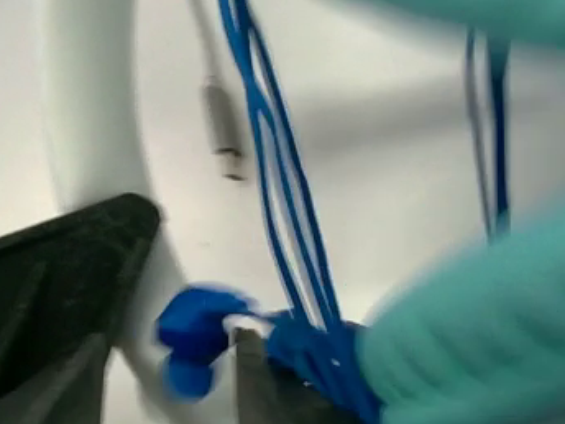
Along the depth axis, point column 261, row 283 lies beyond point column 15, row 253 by 144 mm.
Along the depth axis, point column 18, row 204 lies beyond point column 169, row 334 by 308 mm.
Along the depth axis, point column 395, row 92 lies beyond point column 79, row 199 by 90 mm.
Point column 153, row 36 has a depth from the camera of 371 mm.
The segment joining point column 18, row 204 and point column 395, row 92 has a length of 320 mm.
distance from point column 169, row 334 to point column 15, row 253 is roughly 44 mm
